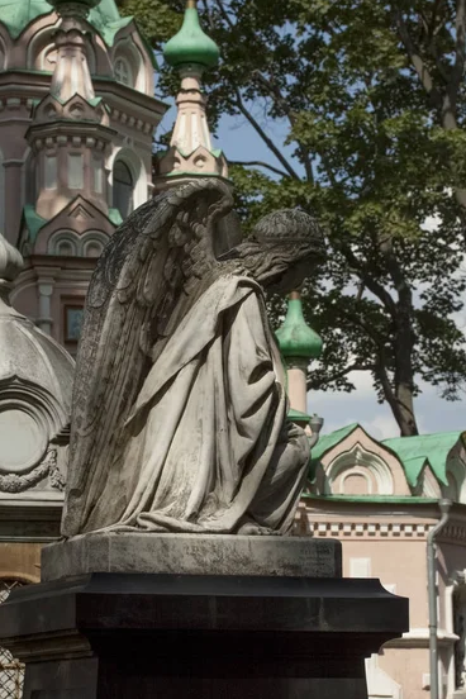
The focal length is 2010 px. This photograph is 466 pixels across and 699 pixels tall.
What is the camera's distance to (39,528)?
16075 mm

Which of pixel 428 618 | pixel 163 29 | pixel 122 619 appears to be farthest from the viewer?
pixel 163 29

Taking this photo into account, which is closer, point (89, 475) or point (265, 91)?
point (89, 475)

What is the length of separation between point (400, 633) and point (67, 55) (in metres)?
22.8

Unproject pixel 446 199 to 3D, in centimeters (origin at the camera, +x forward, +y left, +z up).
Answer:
(3152, -335, 236)

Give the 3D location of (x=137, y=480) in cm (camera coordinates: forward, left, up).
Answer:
(647, 31, -42)

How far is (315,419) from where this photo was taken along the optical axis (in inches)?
1065

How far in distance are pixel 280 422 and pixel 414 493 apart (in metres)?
21.9

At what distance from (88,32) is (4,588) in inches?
591

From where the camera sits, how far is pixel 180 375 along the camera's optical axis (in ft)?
21.6

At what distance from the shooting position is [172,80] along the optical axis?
108 ft

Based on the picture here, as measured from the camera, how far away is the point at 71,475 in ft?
21.5

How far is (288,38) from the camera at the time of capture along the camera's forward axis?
34.5 metres

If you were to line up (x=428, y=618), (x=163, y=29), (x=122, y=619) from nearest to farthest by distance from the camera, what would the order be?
(x=122, y=619), (x=428, y=618), (x=163, y=29)

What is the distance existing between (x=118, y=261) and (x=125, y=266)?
0.12ft

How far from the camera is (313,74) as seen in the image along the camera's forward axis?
33.6 m

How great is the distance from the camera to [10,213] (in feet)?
96.7

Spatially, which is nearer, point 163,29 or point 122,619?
point 122,619

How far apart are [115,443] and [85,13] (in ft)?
75.2

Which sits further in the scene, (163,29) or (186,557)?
(163,29)

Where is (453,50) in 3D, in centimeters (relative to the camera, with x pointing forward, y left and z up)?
(3411, -376, 509)

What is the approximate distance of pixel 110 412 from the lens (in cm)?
655

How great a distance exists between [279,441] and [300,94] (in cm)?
2832
